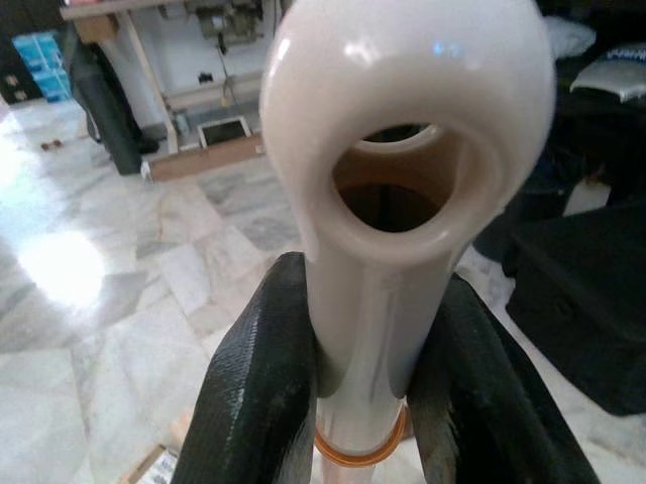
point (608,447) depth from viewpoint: 77.7cm.
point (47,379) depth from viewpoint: 102.5cm.
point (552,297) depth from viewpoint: 84.1cm.
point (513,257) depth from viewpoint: 106.0cm.
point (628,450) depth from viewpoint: 76.9cm.
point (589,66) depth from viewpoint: 97.3cm.
